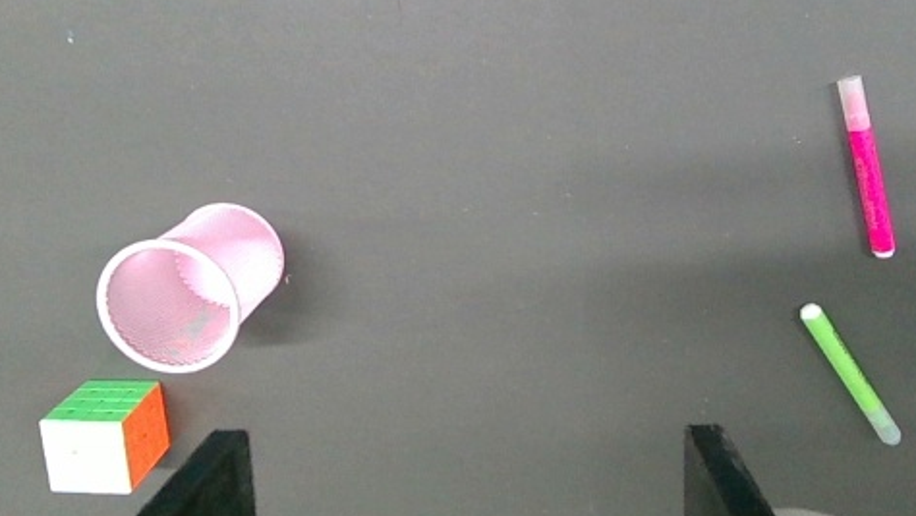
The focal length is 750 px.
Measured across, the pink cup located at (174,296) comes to 0.082 m.
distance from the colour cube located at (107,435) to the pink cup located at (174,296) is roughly 0.114 m
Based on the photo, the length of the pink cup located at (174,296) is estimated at 0.126 m.
